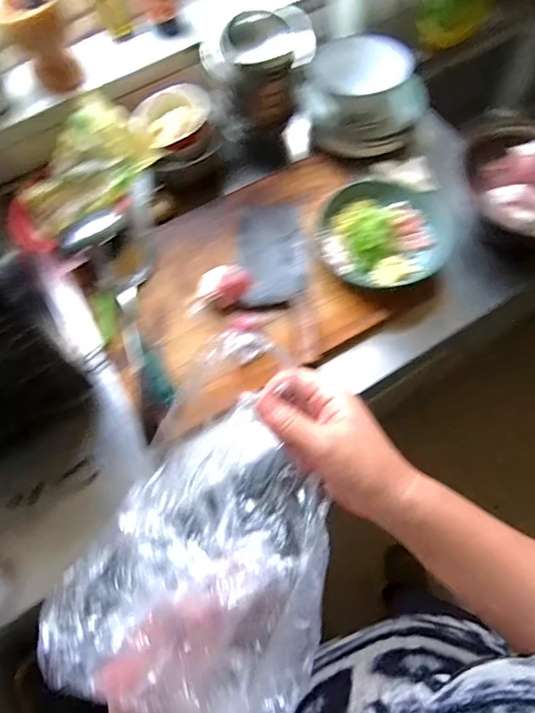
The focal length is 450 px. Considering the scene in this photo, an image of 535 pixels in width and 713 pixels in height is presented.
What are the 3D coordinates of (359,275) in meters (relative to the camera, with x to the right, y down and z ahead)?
(0.130, -0.114, 0.637)

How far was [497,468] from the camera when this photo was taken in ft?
6.169

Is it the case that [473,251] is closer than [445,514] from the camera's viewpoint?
No

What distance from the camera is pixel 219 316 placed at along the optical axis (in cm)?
66.2

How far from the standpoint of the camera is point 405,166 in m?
0.736

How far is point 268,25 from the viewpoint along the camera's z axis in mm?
659

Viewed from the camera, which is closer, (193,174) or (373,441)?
(373,441)

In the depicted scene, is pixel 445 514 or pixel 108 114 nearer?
pixel 445 514

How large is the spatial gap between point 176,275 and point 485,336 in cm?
151.4

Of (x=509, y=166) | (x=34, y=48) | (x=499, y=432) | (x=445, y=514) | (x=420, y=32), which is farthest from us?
(x=499, y=432)

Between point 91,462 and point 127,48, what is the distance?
65.4cm

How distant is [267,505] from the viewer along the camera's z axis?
12.92 inches

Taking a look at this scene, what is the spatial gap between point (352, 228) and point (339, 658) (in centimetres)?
53.8

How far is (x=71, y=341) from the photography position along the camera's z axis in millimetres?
709

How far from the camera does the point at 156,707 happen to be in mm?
249

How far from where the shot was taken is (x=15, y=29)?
0.602 m

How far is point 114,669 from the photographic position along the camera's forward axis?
0.870 feet

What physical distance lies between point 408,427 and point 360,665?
1.606m

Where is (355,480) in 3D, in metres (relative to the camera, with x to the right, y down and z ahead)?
(0.062, 0.087, 0.315)

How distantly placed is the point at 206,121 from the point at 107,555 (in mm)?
637

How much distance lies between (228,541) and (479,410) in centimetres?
185.0

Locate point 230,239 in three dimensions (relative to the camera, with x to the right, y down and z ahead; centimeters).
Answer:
(-5.8, -18.5, 71.1)

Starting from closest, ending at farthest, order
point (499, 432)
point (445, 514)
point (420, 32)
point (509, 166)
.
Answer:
point (445, 514)
point (509, 166)
point (420, 32)
point (499, 432)
